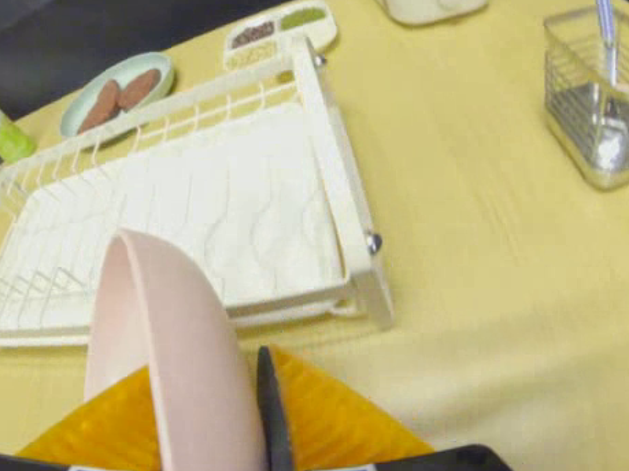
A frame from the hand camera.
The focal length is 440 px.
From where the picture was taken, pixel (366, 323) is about 29.8 centimeters away.
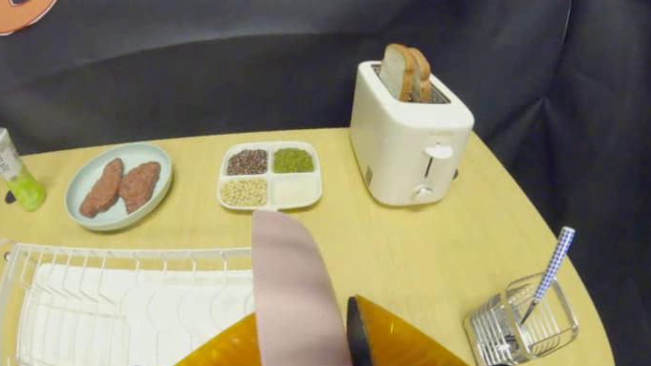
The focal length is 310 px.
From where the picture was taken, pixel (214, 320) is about 28.6 centimeters away.
